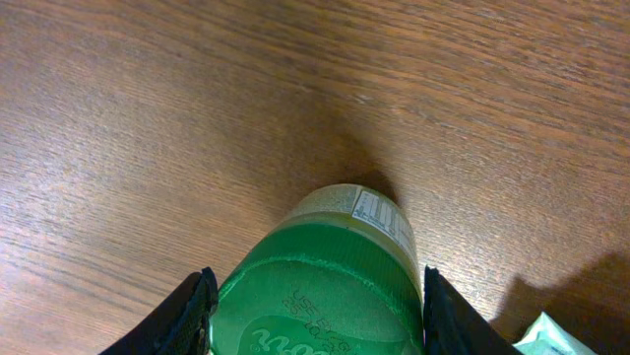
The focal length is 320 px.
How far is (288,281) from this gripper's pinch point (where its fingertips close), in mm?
23

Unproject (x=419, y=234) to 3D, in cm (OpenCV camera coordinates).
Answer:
(5.7, 3.0, 16.8)

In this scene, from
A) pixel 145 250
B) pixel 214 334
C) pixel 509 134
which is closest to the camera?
pixel 214 334

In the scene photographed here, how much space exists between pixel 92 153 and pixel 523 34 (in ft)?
0.727

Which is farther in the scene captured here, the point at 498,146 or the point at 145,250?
the point at 145,250

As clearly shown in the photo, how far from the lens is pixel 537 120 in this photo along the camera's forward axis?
0.479 ft

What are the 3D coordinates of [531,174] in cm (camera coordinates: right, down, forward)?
(10.6, -0.1, 15.3)

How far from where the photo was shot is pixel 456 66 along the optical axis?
0.143m

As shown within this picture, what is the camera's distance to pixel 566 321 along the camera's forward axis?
0.568ft

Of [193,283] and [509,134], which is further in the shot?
[509,134]

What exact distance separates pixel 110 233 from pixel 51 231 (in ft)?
0.130

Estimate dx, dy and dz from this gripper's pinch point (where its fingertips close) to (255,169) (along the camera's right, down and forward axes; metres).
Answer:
(-0.029, -0.039, 0.072)

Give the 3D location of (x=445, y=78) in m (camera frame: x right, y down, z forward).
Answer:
(0.061, -0.045, 0.145)

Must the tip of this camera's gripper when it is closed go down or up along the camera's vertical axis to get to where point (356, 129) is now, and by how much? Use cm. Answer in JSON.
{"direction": "up", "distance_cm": 5.8}

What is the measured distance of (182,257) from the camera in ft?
0.618

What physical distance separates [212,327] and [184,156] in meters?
0.121

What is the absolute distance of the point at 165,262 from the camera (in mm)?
191

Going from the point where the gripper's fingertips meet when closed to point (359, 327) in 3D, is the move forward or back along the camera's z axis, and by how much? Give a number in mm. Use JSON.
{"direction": "back", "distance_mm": 22}

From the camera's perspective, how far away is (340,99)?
15.3 cm

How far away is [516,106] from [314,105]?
9.3 centimetres

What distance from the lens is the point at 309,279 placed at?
0.245ft

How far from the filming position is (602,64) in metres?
0.137

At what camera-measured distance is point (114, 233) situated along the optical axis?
188mm

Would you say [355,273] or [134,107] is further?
[134,107]

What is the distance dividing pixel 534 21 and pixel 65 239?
0.274 m

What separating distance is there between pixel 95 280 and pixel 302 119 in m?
0.168

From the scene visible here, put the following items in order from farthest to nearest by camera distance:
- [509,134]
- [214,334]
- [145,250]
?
[145,250] → [509,134] → [214,334]
